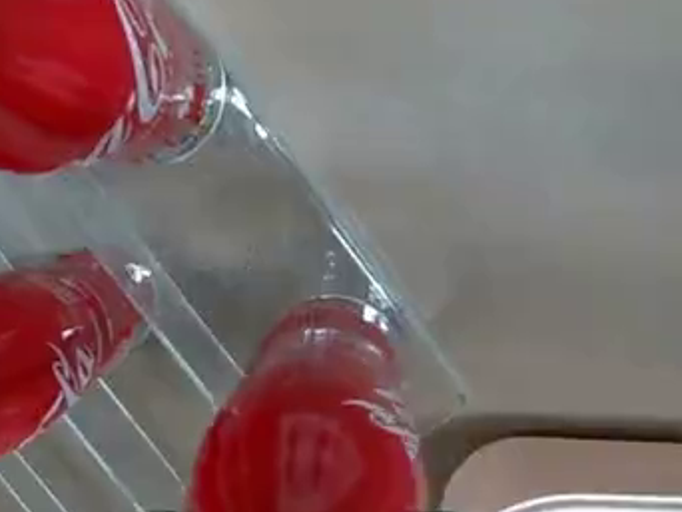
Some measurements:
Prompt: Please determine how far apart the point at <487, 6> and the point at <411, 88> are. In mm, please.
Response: 56 millimetres

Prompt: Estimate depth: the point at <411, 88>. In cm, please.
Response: 40 centimetres

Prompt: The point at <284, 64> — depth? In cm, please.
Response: 40 centimetres

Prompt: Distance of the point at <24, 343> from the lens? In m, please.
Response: 0.22 metres

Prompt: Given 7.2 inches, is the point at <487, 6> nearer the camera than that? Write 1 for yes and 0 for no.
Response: 0

